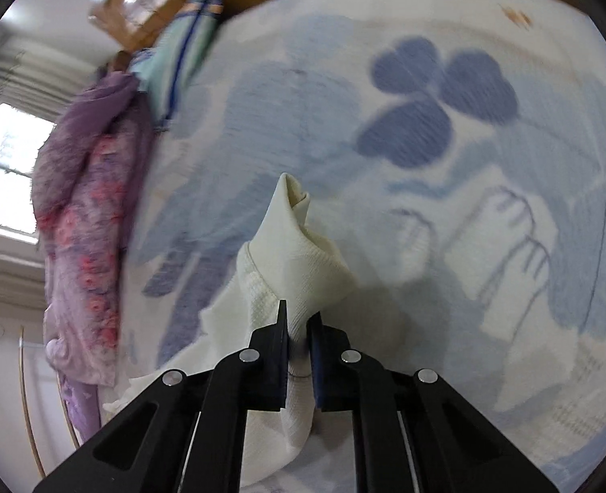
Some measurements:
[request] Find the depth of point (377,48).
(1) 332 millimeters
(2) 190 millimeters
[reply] (2) 190 millimeters
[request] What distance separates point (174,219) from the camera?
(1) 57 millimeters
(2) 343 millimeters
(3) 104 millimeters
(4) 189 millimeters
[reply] (2) 343 millimeters
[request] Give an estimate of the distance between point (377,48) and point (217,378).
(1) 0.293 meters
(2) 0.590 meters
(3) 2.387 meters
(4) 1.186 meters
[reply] (1) 0.293 meters
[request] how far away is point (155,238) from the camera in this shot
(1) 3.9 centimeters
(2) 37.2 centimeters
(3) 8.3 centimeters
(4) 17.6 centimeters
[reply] (2) 37.2 centimeters
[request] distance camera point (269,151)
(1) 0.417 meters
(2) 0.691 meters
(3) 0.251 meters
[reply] (3) 0.251 meters
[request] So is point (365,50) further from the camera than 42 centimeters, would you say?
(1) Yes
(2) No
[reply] (2) No
